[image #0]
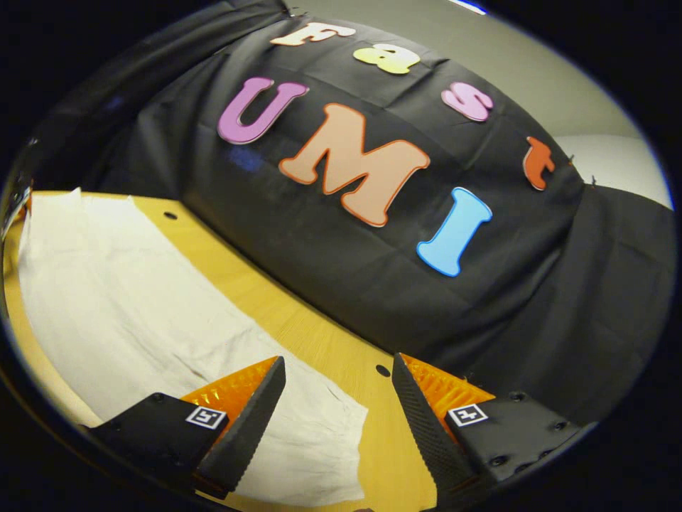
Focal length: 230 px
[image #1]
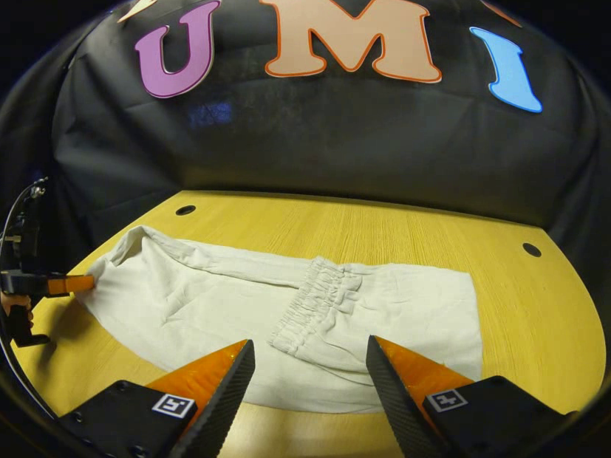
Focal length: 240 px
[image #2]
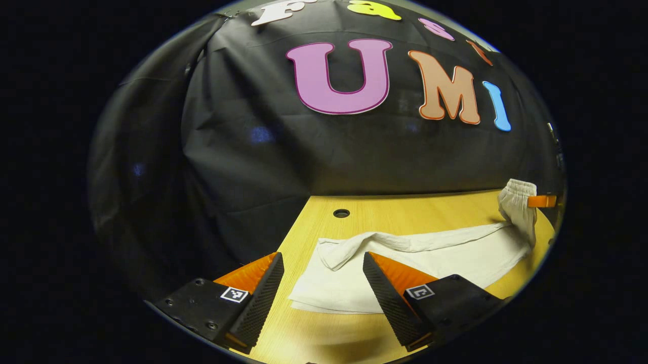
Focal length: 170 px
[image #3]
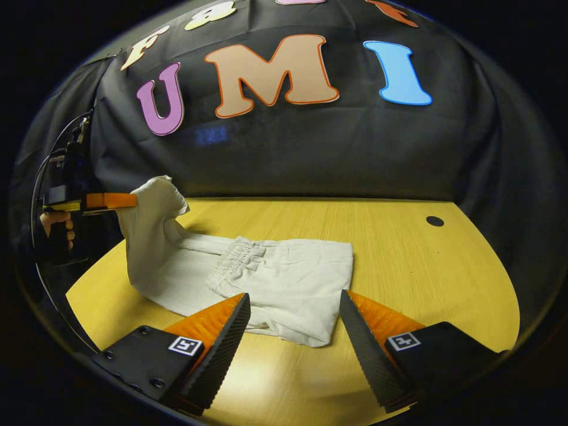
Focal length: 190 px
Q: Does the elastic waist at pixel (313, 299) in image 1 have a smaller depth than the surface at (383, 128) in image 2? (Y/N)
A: Y
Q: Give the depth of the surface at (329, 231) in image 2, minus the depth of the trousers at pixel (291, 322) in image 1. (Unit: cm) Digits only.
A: 17.6
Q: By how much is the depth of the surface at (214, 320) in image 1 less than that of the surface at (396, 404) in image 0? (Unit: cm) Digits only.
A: 14.7
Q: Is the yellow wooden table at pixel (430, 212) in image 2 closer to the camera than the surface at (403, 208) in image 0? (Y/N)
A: Y
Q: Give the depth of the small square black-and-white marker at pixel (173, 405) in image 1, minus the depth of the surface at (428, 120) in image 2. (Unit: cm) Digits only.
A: -33.3
